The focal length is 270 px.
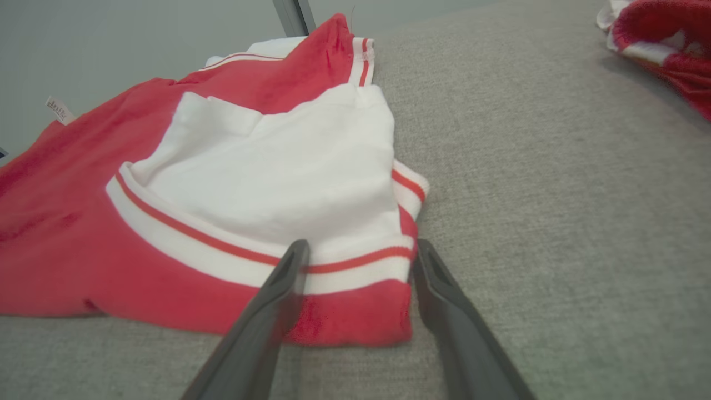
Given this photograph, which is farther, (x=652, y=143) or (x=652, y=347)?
(x=652, y=143)

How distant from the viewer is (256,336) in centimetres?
6.8

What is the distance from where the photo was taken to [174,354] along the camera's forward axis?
0.097 m

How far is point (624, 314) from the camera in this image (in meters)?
0.071

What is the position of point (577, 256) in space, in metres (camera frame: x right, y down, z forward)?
(0.070, 0.011, 0.082)

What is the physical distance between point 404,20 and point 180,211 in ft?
1.918

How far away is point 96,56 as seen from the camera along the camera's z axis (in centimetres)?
59.4

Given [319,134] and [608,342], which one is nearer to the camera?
[608,342]

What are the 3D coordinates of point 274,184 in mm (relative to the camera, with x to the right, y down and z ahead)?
(-33, -15, 115)

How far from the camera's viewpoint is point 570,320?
73 mm

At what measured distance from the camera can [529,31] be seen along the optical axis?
0.180 meters

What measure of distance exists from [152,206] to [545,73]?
0.207m

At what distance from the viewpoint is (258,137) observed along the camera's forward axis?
0.140 meters

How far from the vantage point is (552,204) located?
94 mm

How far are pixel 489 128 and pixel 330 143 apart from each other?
74mm

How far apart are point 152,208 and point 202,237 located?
0.031m

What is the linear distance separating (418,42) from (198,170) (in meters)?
0.192

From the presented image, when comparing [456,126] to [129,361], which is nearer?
[129,361]

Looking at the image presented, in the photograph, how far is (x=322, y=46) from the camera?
0.196 m

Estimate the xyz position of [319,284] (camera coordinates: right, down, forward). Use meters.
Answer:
(-0.011, 0.022, 0.093)
